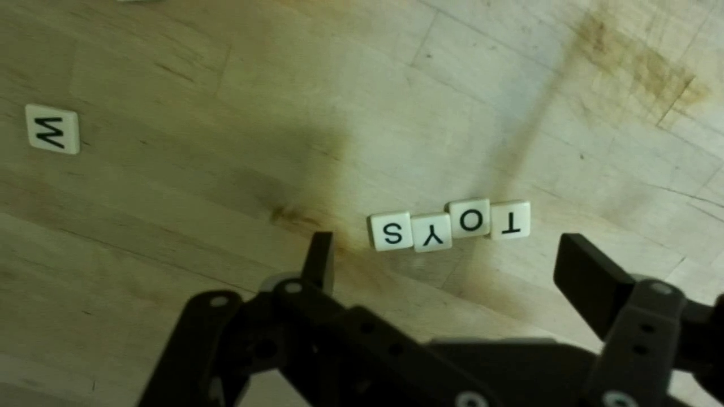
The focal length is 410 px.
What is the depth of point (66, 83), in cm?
17.2
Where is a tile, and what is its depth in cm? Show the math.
Position in the image: (431, 225)
Edge pixels: (412, 234), (451, 230)
Apparent span = sqrt((451 - 412)**2 + (234 - 230)**2) = 39 px
Real span ~ 1.8 cm
Depth = focal length * real span / apparent span = 410 * 1.8 / 39 = 18.9 cm
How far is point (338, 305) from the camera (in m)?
0.11
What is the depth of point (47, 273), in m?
0.21
